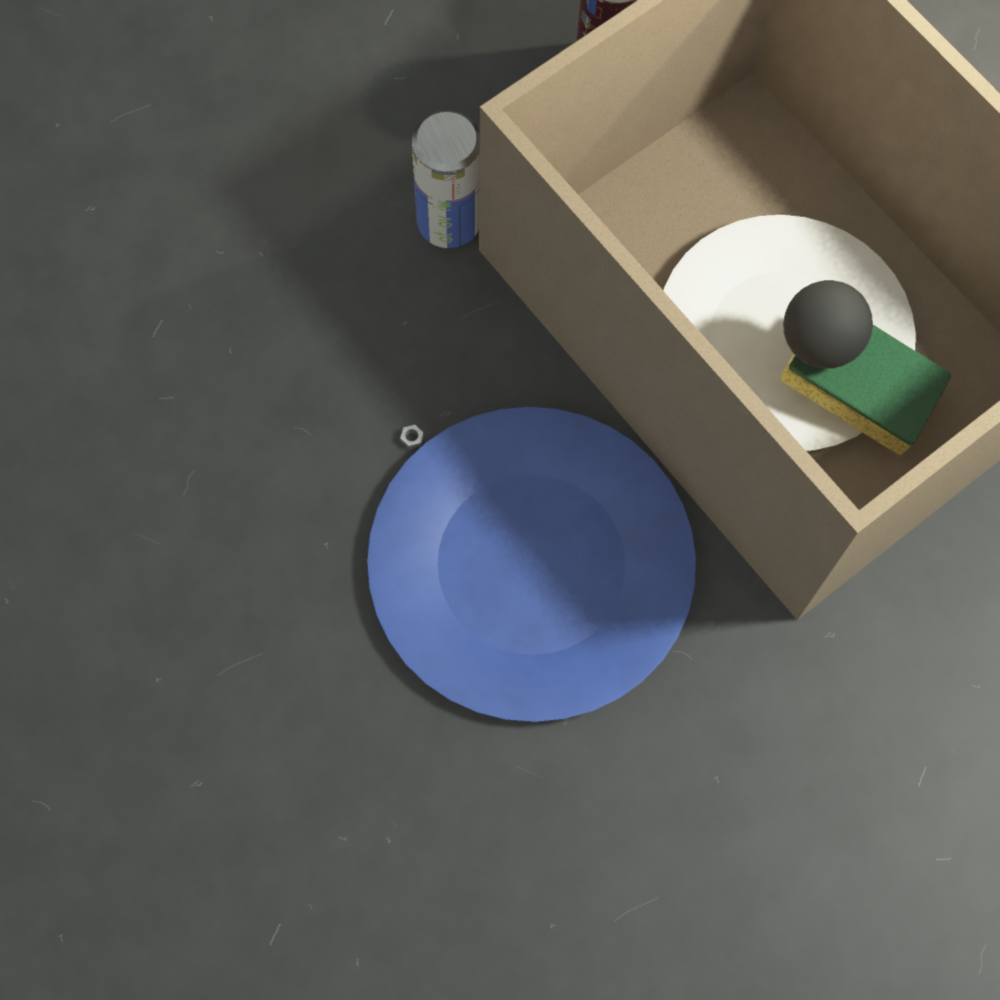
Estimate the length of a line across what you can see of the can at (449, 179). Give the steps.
Physical size ≈ 5.0 cm
Edges: (414, 179), (479, 179)
Size in pixels = 479 - 414 = 65 px
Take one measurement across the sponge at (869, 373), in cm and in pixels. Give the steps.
Physical size ≈ 7.8 cm
Edges: (841, 418), (892, 337)
Size in pixels = √((892 - 841)² + (418 - 337)²) = 96 px
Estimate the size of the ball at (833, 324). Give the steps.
Physical size ≈ 6.5 cm
Edges: (783, 324), (872, 324)
Size in pixels = 872 - 783 = 89 px
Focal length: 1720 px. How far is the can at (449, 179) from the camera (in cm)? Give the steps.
Distance from the camera = focal length × physical size / size in pixels = 1720 × 5.0 / 65 = 132.3 cm
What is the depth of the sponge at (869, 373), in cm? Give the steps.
Distance from the camera = focal length × physical size / size in pixels = 1720 × 7.8 / 96 = 139.8 cm
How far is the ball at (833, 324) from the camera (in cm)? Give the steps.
Distance from the camera = focal length × physical size / size in pixels = 1720 × 6.5 / 89 = 125.6 cm
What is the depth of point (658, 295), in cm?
116.9
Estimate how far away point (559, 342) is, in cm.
139.4
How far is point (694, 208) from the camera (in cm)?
143.5
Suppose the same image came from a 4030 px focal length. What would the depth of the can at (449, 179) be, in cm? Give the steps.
Distance from the camera = focal length × physical size / size in pixels = 4030 × 5.0 / 65 = 310.0 cm
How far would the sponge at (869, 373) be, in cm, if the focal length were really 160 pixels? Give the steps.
Distance from the camera = focal length × physical size / size in pixels = 160 × 7.8 / 96 = 13.0 cm
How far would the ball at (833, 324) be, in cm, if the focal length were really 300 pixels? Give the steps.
Distance from the camera = focal length × physical size / size in pixels = 300 × 6.5 / 89 = 21.9 cm
